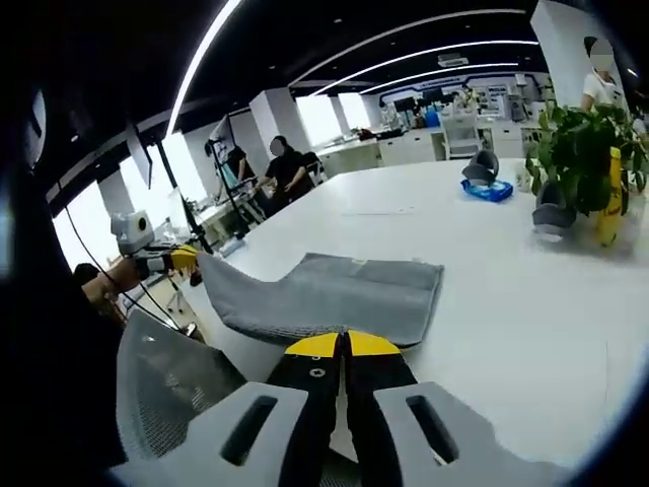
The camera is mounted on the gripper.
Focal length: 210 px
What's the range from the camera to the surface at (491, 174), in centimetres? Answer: 47.8
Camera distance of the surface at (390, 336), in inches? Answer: 11.0
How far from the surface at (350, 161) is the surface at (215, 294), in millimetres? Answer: 3366
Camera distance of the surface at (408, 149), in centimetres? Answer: 258.2
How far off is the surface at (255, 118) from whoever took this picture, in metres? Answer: 4.194
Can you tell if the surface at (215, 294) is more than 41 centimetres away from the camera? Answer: no
